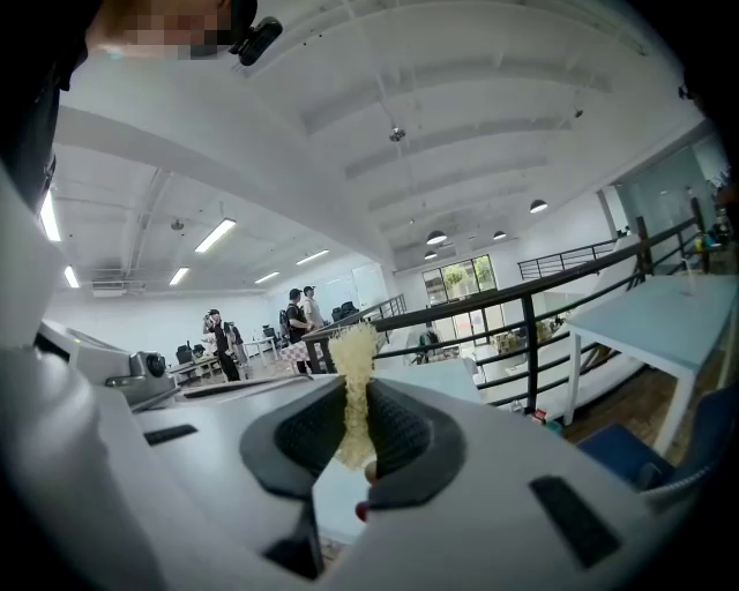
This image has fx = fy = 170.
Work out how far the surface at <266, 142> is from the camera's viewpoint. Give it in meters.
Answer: The distance between the lens and the surface at <266, 142> is 1.14 meters.
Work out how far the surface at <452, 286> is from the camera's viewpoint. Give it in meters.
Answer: The distance between the lens and the surface at <452, 286> is 5.68 meters.
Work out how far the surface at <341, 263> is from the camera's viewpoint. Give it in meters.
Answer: The distance between the lens and the surface at <341, 263> is 5.38 meters.
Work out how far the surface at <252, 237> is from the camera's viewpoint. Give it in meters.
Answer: The distance between the lens and the surface at <252, 237> is 3.87 meters.
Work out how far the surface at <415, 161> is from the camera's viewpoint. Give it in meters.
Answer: The distance between the lens and the surface at <415, 161> is 2.91 meters.
